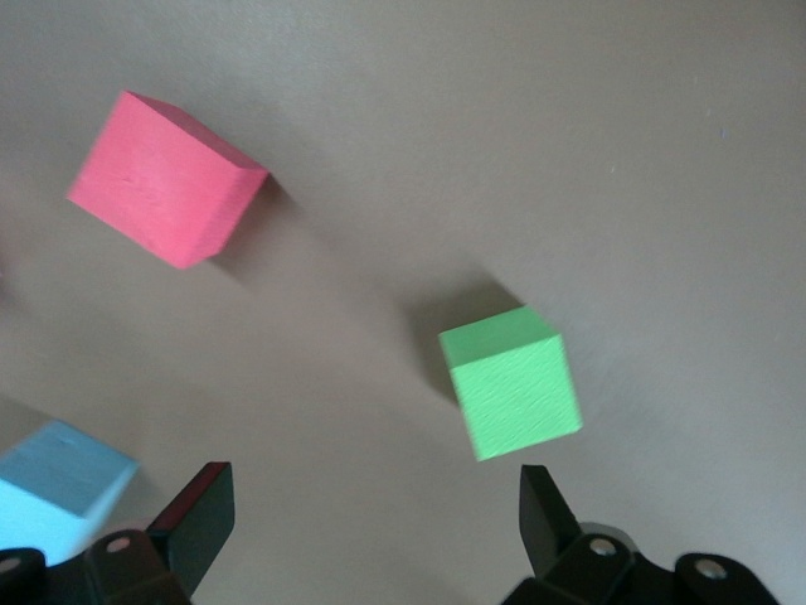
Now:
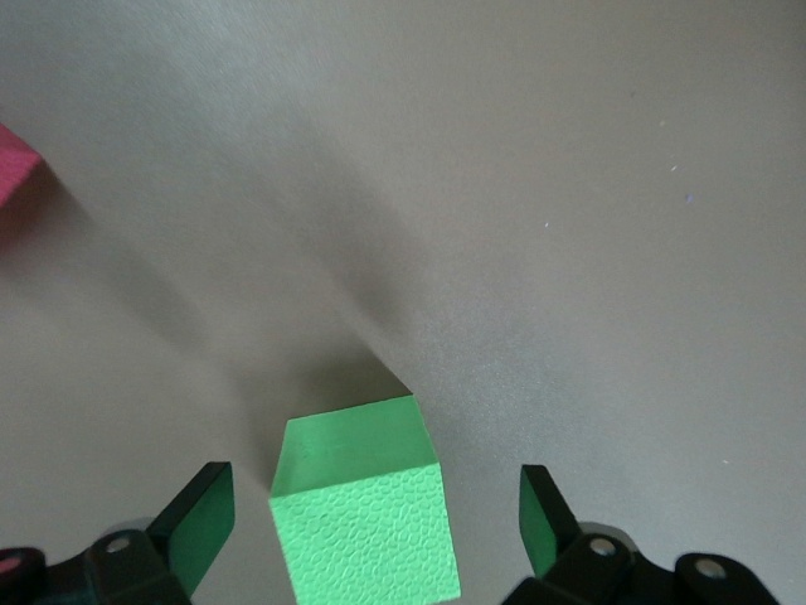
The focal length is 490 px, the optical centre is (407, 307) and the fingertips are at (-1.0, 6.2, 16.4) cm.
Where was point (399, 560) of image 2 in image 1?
[538, 405]
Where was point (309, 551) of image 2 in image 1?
[478, 402]
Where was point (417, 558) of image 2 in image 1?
[549, 403]
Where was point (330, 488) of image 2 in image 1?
[488, 359]
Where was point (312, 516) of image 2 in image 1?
[478, 378]
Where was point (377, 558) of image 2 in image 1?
[523, 405]
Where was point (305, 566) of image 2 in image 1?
[476, 413]
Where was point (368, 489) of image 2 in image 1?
[512, 358]
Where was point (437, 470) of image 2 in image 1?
[557, 341]
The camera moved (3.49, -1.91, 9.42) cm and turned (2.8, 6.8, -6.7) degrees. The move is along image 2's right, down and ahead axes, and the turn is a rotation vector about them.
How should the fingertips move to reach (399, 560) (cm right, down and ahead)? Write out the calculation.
Same point in image 1: (538, 405)
Lens distortion: small
With the camera's turn undone = (538, 405) rotated by (-2.8, -6.8, 6.7) degrees = (465, 439)
Disparity in y = 439 - 560 = -121 px
Pixels from centre = 439 - 307 = 132 px
Depth = (focal length * move down - pixels from centre * move ahead) / disparity = (490 * (-1.91) - 132 * 9.42) / (-121) = (-935.9 - 1243.44) / (-121) = -2179.34 / (-121) = 18.0 cm
Right of the camera = (x - centre x) * depth / focal length = (399 - 407) * 18.0 / 490 = -0.3 cm
Down from the camera = (y - centre y) * depth / focal length = (560 - 307) * 18.0 / 490 = 9.3 cm
From the fingertips = (right, down, depth) - fingertips = (-0.3, 9.3, 18.0) - (-1.0, 6.2, 16.4) = (0.7, 3.1, 1.6) cm
Between the fingers? no
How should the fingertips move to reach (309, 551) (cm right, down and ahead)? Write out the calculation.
Same point in image 1: (478, 402)
Lens distortion: small
With the camera's turn undone = (478, 402) rotated by (-2.8, -6.8, 6.7) degrees = (407, 430)
Disparity in y = 430 - 551 = -121 px
Pixels from centre = 430 - 307 = 123 px
Depth = (focal length * move down - pixels from centre * move ahead) / disparity = (490 * (-1.91) - 123 * 9.42) / (-121) = (-935.9 - 1158.66) / (-121) = -2094.56 / (-121) = 17.3 cm
Right of the camera = (x - centre x) * depth / focal length = (309 - 407) * 17.3 / 490 = -3.5 cm
Down from the camera = (y - centre y) * depth / focal length = (551 - 307) * 17.3 / 490 = 8.6 cm
From the fingertips = (right, down, depth) - fingertips = (-3.5, 8.6, 17.3) - (-1.0, 6.2, 16.4) = (-2.5, 2.4, 0.9) cm
Between the fingers? no
